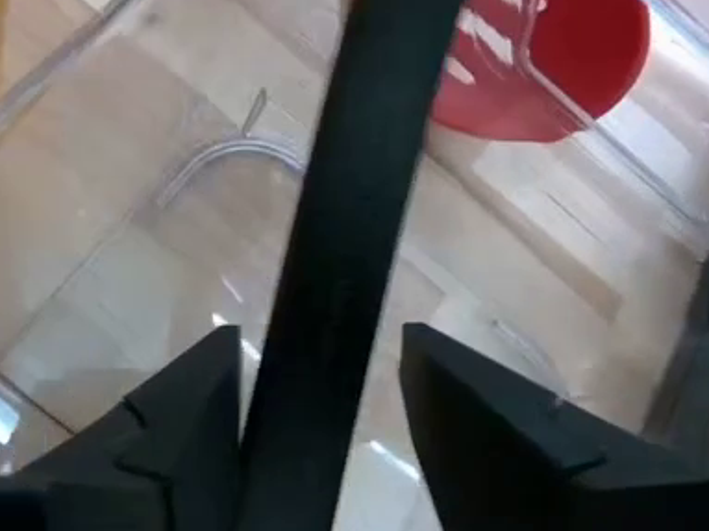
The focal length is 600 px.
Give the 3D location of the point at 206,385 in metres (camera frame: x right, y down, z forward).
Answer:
(-0.020, 0.016, 0.079)

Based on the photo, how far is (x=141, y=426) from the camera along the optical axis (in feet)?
0.218

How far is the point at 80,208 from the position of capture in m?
0.156

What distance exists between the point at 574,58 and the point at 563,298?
8.1cm

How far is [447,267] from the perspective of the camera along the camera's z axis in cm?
20.5

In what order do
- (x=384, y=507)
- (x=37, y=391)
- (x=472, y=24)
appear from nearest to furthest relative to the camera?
(x=37, y=391) → (x=384, y=507) → (x=472, y=24)

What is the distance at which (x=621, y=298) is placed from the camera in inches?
9.11

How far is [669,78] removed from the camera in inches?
10.71

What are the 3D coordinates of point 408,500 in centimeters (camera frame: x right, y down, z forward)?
(1.5, 6.8, 17.8)

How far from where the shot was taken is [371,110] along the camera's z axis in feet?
0.282

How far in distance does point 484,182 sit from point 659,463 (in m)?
0.161

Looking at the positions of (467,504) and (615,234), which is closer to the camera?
(467,504)

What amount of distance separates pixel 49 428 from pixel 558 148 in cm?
19.6

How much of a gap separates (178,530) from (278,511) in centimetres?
2.2

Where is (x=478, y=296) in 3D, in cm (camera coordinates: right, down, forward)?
(4.0, 1.0, 20.8)

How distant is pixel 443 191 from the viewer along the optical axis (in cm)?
21.0

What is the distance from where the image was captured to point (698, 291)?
0.243 meters

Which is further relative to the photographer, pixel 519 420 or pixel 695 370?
pixel 695 370

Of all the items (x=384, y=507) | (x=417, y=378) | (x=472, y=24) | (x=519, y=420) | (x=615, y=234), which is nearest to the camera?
(x=519, y=420)

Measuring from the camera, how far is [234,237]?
0.174 m

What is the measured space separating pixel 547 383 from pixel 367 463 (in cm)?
7.2

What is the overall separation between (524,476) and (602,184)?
0.643 ft

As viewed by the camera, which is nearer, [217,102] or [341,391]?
[341,391]
